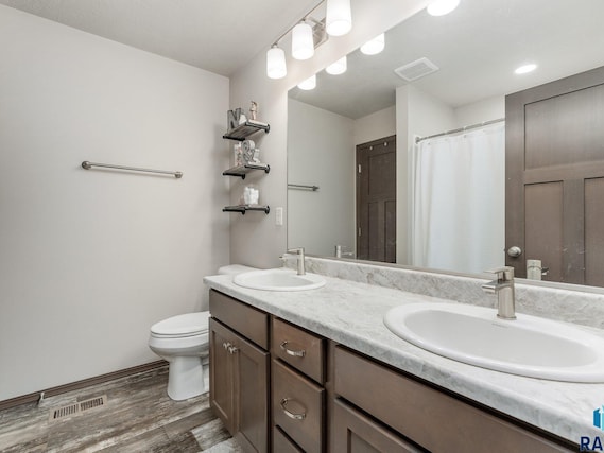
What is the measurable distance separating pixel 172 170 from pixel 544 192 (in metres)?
2.20

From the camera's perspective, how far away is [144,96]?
2.06 meters

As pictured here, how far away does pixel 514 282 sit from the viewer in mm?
909

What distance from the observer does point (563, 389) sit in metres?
0.52

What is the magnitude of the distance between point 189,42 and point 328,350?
7.24 ft

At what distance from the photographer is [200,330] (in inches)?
67.6

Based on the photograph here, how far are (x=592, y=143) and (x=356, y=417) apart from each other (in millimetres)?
1025

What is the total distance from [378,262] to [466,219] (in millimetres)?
445

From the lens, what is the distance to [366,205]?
153 centimetres

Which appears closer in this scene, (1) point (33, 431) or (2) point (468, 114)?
(2) point (468, 114)

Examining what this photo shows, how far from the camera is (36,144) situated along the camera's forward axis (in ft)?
5.49

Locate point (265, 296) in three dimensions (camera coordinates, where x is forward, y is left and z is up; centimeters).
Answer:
(115, 15, -29)

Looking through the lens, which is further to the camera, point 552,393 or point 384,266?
point 384,266

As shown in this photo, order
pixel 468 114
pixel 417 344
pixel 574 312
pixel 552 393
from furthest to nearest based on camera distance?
pixel 468 114 → pixel 574 312 → pixel 417 344 → pixel 552 393

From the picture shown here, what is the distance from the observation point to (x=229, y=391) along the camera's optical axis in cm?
133

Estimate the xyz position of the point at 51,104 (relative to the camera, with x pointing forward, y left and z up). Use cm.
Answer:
(172, 160, 78)

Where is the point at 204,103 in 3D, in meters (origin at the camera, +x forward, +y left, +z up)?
(2.34, 0.83, 1.04)

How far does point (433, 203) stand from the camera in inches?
49.7

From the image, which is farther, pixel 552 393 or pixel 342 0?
pixel 342 0

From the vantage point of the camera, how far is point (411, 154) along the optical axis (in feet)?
4.34

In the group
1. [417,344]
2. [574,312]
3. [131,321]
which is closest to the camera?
[417,344]

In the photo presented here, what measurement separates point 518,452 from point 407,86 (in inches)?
51.8

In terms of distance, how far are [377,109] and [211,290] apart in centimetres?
127
